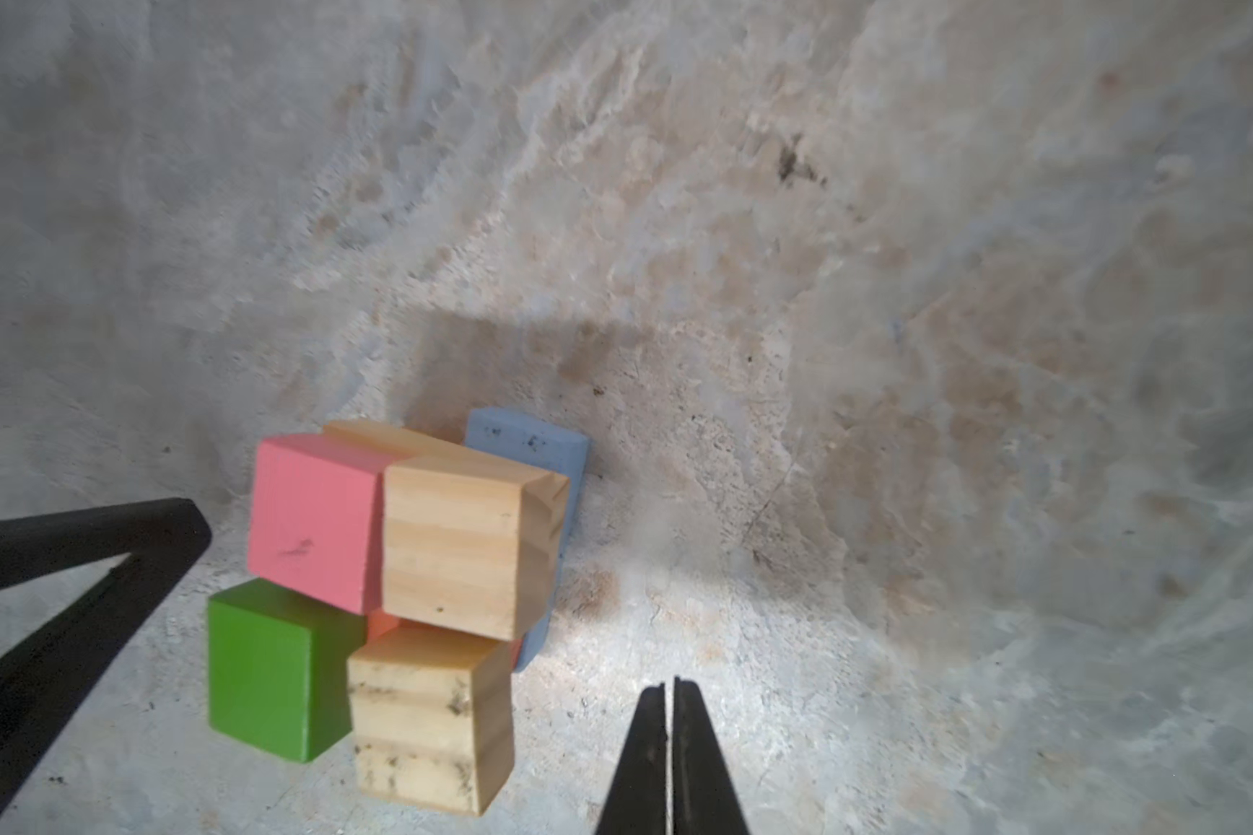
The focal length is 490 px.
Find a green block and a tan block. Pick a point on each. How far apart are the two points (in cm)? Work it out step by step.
Green block: at (281, 641), depth: about 10.5 cm
Tan block: at (430, 677), depth: about 9.7 cm
Difference in the image plane: about 3.6 cm
Depth difference = 10.5 - 9.7 = 0.8 cm
Straight-line distance = sqrt(difference in the image plane^2 + depth difference^2) = sqrt(3.6^2 + 0.8^2) = 3.7 cm
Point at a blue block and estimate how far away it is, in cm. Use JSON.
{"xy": [517, 436], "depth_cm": 12.2}
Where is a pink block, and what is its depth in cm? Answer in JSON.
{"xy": [320, 487], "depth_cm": 10.1}
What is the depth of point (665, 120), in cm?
12.2
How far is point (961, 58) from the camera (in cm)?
10.7
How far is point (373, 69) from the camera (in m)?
0.138
